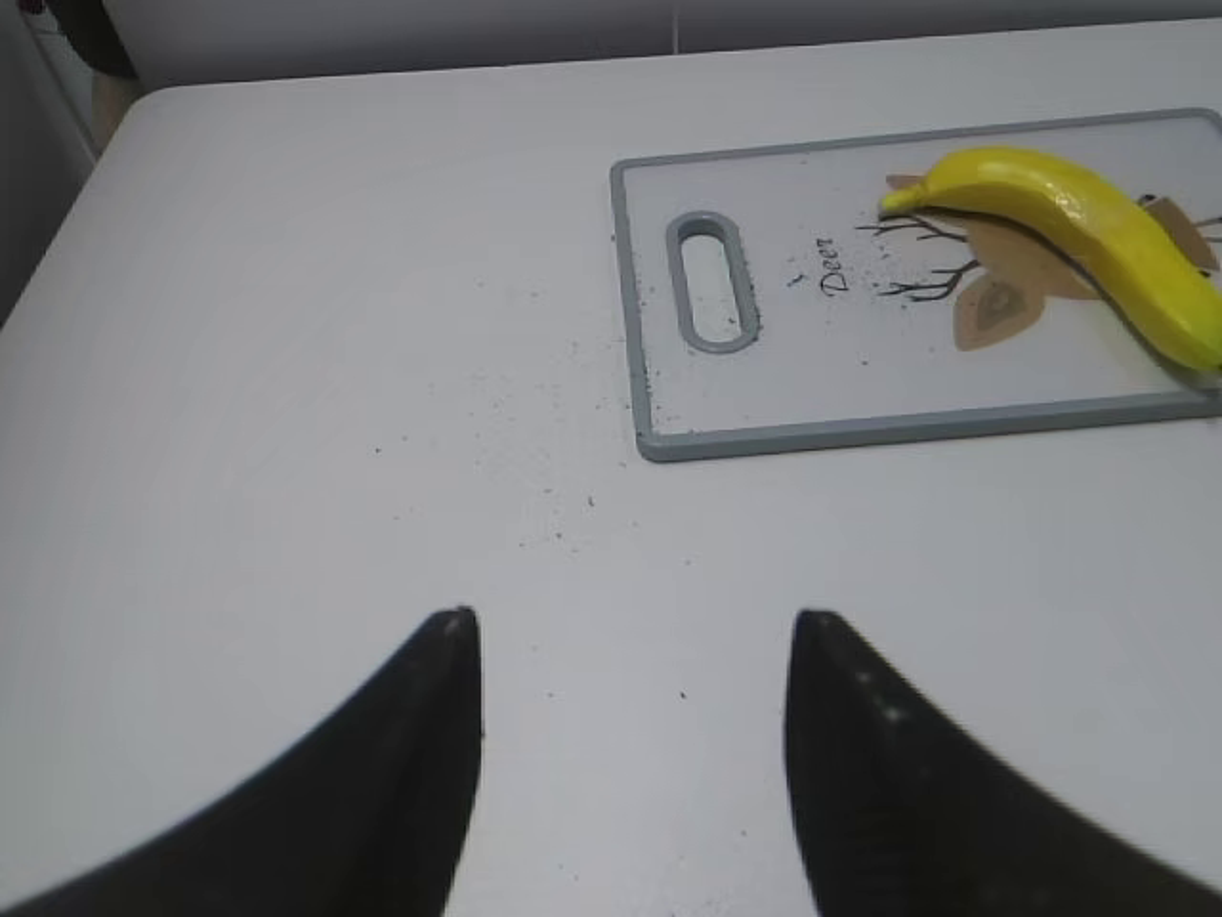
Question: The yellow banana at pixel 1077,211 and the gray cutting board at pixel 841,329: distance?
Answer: ~130mm

